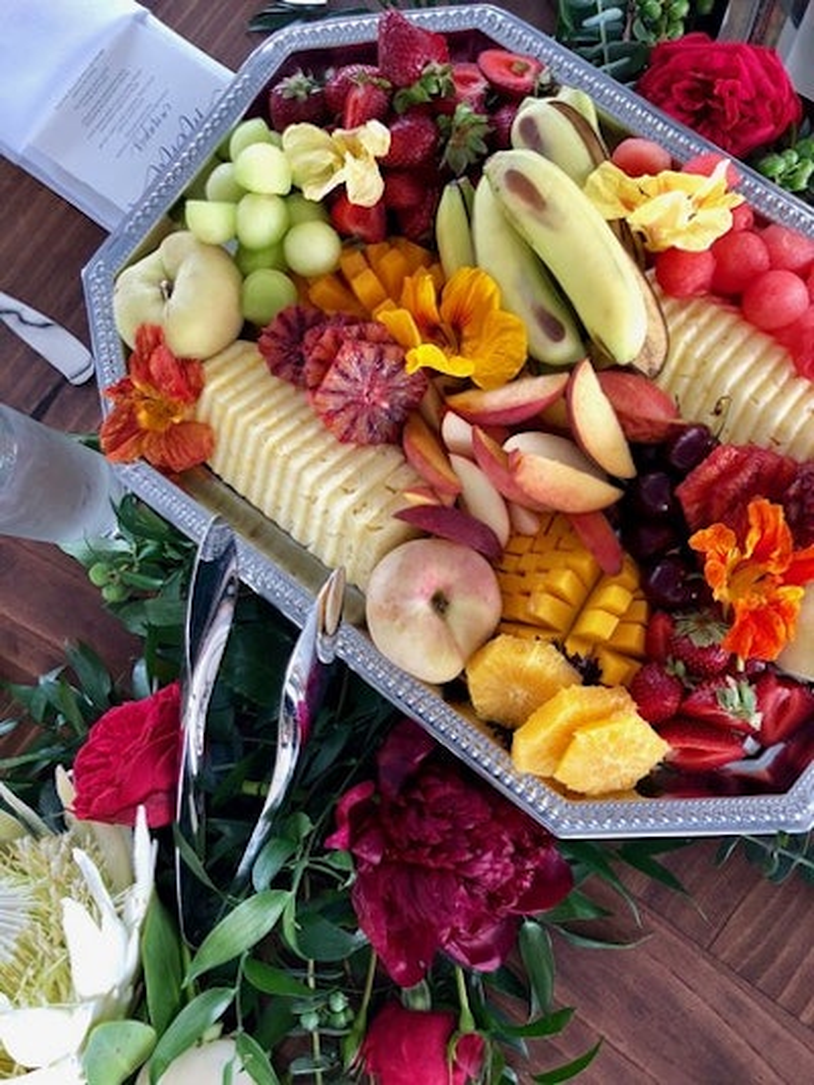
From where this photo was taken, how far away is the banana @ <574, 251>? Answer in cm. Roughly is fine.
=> Roughly 96 centimetres.
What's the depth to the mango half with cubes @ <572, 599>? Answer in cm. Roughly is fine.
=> Roughly 96 centimetres.
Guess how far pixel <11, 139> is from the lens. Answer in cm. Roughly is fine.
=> Roughly 116 centimetres.
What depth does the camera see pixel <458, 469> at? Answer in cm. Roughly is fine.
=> Roughly 99 centimetres.
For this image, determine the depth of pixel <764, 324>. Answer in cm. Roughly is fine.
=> Roughly 99 centimetres.
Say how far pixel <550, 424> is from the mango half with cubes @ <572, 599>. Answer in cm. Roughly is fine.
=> Roughly 10 centimetres.
